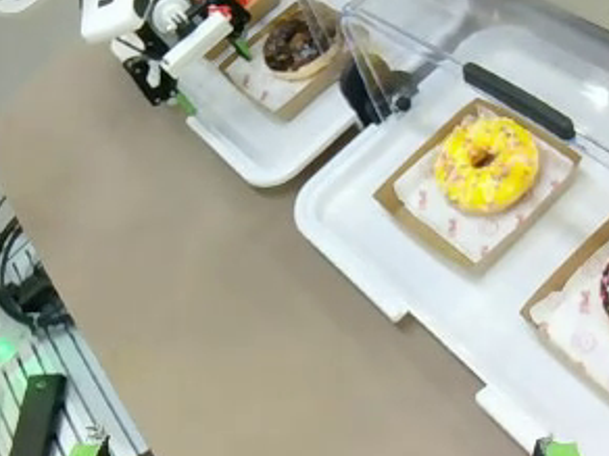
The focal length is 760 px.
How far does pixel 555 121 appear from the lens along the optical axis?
0.44 m

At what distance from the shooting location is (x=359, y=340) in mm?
645

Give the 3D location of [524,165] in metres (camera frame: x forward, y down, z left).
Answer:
(0.633, -0.054, -0.190)

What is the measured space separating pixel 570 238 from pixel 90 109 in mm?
676

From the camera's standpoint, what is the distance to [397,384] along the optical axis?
0.61 m

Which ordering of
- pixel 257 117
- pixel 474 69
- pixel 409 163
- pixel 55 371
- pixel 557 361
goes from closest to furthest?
pixel 474 69 → pixel 557 361 → pixel 409 163 → pixel 257 117 → pixel 55 371

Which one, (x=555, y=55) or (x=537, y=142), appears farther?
(x=537, y=142)

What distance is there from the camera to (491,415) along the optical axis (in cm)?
56.2

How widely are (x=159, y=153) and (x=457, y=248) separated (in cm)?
40.9

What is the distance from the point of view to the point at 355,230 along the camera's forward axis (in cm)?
69.7

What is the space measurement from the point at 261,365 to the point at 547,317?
10.12 inches

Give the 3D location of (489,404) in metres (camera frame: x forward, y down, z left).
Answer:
(0.539, 0.131, -0.137)

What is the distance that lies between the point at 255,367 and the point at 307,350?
5.2cm

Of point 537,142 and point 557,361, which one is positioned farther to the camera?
point 537,142

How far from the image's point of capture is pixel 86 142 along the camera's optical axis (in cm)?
96.8

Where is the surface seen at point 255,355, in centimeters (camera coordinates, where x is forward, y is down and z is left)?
(68.1, 11.6, 4.4)

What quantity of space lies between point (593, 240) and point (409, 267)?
0.16 metres

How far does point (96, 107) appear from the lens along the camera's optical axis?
1004mm

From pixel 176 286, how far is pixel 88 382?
0.878ft

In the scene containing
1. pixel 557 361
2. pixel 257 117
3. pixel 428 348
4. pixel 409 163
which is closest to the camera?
pixel 557 361

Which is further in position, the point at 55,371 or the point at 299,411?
the point at 55,371

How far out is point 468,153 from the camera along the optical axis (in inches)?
26.13

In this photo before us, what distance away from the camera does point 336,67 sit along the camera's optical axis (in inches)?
32.43
